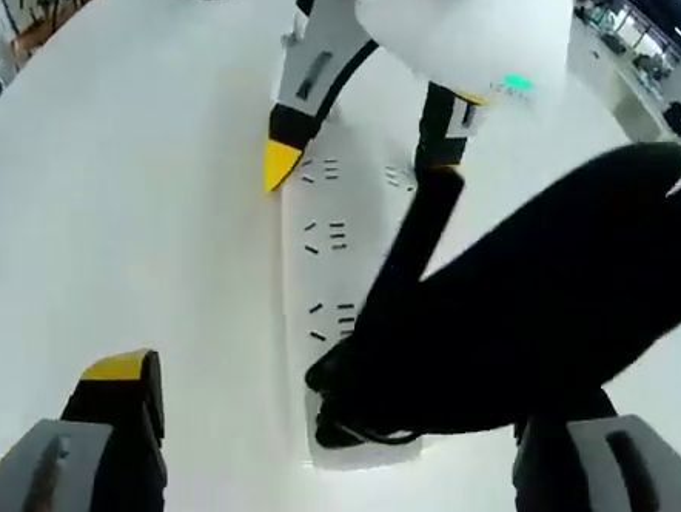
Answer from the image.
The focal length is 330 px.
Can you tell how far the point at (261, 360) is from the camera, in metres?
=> About 0.164 metres.
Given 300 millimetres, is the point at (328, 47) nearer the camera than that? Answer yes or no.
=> Yes
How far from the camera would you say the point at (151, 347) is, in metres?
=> Estimated at 0.149 metres.
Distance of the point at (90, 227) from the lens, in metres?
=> 0.162 metres or so.
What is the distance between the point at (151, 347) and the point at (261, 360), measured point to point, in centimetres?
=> 6.0 centimetres or so.
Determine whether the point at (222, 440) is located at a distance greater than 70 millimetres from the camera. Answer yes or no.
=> Yes
